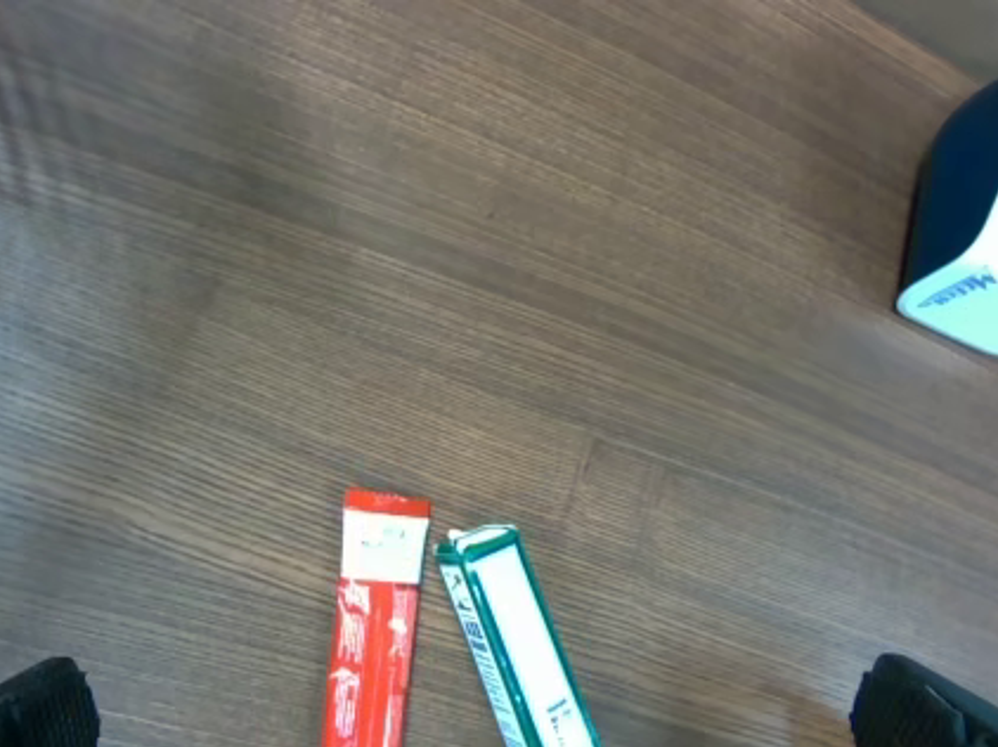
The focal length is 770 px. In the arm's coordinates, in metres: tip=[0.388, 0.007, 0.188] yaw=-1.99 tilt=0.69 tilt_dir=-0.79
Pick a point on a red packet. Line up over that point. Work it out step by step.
Red packet: at (386, 521)
Going straight down, the gripper lands at: (320, 608)
Error right in the image ≈ 0.023 m
Error up in the image ≈ 0.033 m
Image right, in the arm's axes = (cos(yaw), sin(yaw)) = (cos(-1.99), sin(-1.99)) = (-0.407, -0.913)
Image up, in the arm's axes = (-sin(yaw), cos(yaw)) = (0.913, -0.407)
Move = error right × image right + error up × image up = 0.023 × (-0.407, -0.913) + 0.033 × (0.913, -0.407) = (0.021, -0.034) m
Goal = tip + move = (0.388, 0.007) + (0.021, -0.034) = (0.409, -0.027) m
Distance to move = √(0.021² + (-0.034)²) = 0.040 m
Lined up before the move (within 0.02 m)? 0.040 ≥ 0.02, so no
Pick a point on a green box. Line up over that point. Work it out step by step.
Green box: at (542, 717)
Going straight down, the gripper lands at: (320, 608)
Error right in the image ≈ 0.075 m
Error up in the image ≈ -0.036 m
Image right, in the arm's axes = (cos(yaw), sin(yaw)) = (cos(-1.99), sin(-1.99)) = (-0.407, -0.913)
Image up, in the arm's axes = (-sin(yaw), cos(yaw)) = (0.913, -0.407)
Move = error right × image right + error up × image up = 0.075 × (-0.407, -0.913) + (-0.036) × (0.913, -0.407) = (-0.063, -0.054) m
Goal = tip + move = (0.388, 0.007) + (-0.063, -0.054) = (0.325, -0.047) m
Distance to move = √((-0.063)² + (-0.054)²) = 0.083 m
Lined up before the move (within 0.02 m)? 0.083 ≥ 0.02, so no
